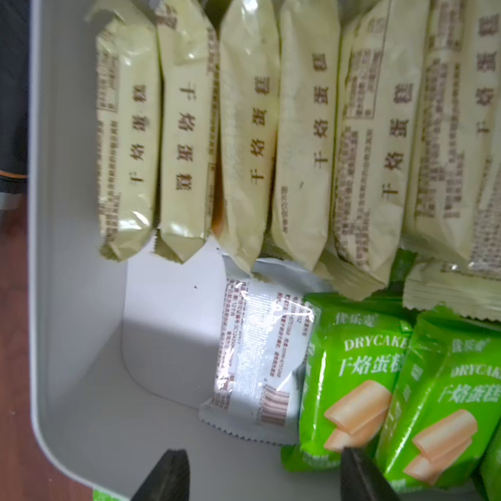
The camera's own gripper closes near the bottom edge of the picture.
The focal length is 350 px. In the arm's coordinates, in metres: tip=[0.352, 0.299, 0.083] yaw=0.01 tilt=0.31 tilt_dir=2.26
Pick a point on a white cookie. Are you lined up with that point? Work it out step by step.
White cookie: at (260, 357)
Spot straight below the gripper: (301, 365)
Error right in the image ≈ -0.019 m
Error up in the image ≈ 0.002 m
Image right, in the arm's axes = (cos(yaw), sin(yaw)) = (cos(0.01), sin(0.01)) = (1.000, 0.010)
Image up, in the arm's axes = (-sin(yaw), cos(yaw)) = (-0.010, 1.000)
Move = error right × image right + error up × image up = -0.019 × (1.000, 0.010) + 0.002 × (-0.010, 1.000) = (-0.019, 0.002) m
Target = tip + move = (0.352, 0.299) + (-0.019, 0.002) = (0.333, 0.301) m
Length of the move = √((-0.019)² + 0.002²) = 0.019 m
Lined up (within 0.02 m)? 0.019 < 0.02, so yes
